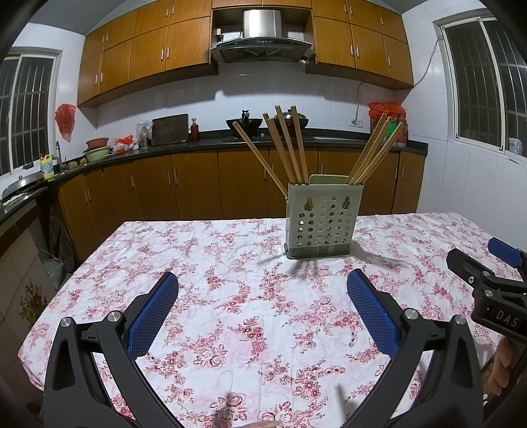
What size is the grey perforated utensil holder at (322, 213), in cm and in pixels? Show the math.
Physical span ≈ 15.8 cm
Opposite edges: (321, 257), (326, 175)
Span in pixels = √((326 - 321)² + (257 - 175)²) = 82 px
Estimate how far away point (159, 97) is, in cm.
171.8
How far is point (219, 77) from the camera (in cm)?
169.0
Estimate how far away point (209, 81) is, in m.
1.701
